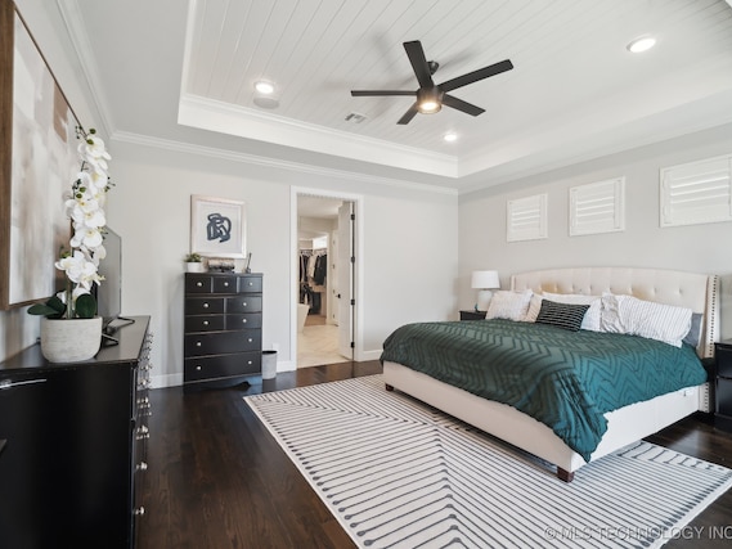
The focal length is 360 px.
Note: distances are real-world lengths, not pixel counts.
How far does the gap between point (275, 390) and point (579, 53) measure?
13.0 feet

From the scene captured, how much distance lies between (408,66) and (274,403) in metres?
3.12

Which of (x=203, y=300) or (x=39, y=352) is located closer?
(x=39, y=352)

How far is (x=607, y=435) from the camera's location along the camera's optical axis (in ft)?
7.28

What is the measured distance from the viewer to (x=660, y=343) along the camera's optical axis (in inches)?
113

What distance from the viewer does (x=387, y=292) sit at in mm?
5286

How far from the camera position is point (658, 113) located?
10.3 ft

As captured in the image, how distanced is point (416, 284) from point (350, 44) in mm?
3535

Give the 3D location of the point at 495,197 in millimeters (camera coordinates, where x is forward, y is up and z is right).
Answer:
(5274, 1118, 1885)

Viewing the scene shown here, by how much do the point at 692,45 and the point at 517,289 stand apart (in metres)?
2.88

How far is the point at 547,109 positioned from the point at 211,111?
333 cm

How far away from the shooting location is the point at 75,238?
1.40m

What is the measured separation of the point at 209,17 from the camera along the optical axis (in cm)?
235

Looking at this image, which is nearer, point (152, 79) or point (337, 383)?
point (152, 79)

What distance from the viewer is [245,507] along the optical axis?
187 cm

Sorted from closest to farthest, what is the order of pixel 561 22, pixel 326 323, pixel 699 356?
pixel 561 22
pixel 699 356
pixel 326 323

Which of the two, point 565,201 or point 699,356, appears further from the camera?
point 565,201

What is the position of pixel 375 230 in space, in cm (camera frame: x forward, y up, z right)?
(516, 62, 13)

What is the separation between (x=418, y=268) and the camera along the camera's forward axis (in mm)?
5549

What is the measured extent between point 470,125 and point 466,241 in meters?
2.11

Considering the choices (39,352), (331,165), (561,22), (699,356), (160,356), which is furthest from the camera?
(331,165)

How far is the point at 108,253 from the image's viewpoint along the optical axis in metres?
2.38

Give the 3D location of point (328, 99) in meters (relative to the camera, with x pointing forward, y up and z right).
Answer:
(3.46, 1.66, -0.36)
